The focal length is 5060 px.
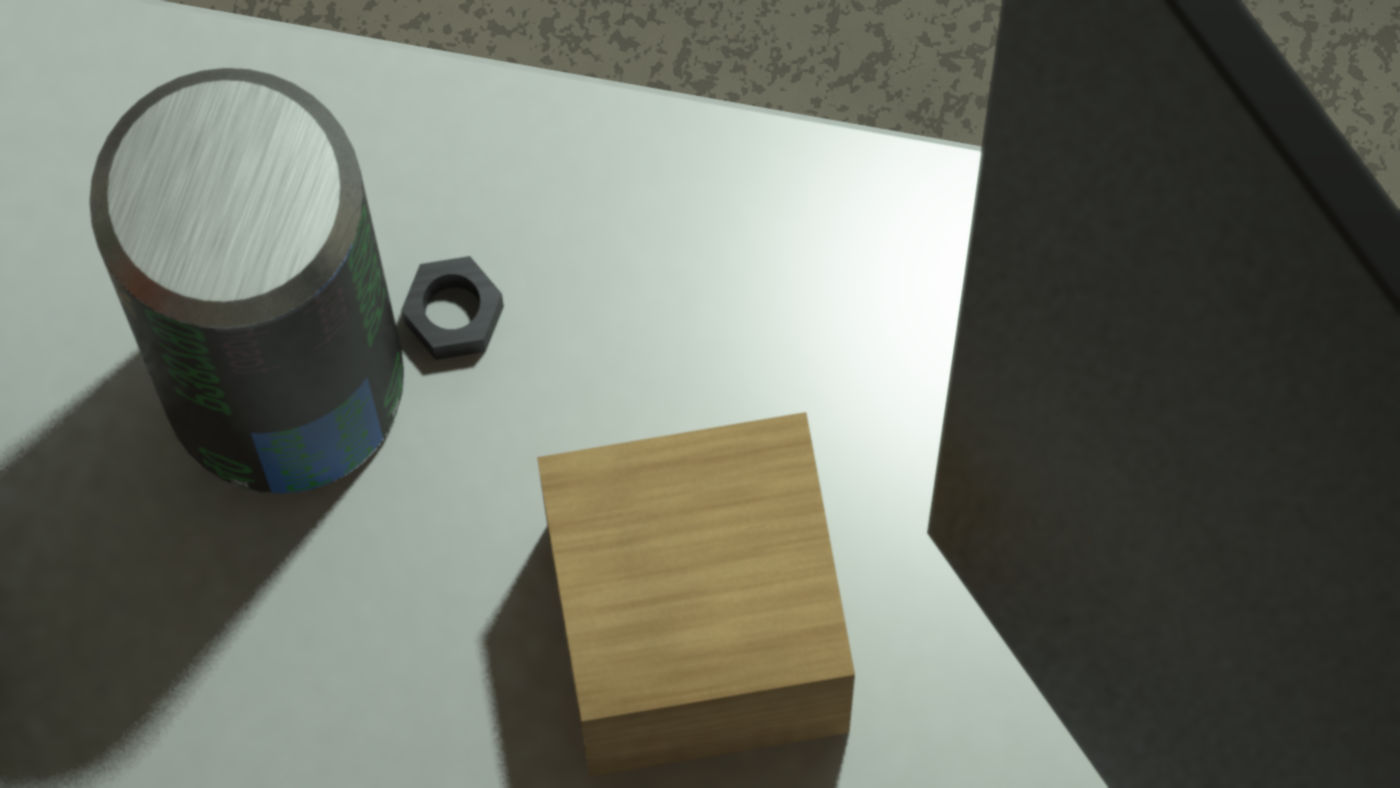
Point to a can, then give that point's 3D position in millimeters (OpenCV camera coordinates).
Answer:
(251, 277), at (-86, -22, 973)

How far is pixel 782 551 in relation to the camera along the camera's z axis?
40.82 inches

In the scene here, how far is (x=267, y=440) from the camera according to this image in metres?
1.053

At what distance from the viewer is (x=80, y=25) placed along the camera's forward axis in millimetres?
1130

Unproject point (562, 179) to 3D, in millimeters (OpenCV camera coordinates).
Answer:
(-30, -47, 1119)

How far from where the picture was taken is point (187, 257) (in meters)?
0.974

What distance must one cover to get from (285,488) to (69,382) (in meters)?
0.056

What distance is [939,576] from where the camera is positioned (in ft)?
3.587

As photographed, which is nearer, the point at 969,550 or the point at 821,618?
the point at 969,550

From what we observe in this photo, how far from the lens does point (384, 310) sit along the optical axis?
1.044 metres

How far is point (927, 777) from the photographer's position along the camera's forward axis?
108.1 centimetres

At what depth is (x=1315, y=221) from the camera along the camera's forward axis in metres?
0.621

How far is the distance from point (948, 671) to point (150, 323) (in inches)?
7.97

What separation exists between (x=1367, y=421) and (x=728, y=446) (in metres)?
0.398

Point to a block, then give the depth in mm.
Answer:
(698, 593), 1035 mm

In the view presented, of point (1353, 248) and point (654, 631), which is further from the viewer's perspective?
point (654, 631)

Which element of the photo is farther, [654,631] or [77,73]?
[77,73]

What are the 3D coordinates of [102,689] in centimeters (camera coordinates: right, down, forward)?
(-12.9, 6.4, 108.8)

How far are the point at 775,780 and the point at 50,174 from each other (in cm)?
21.1
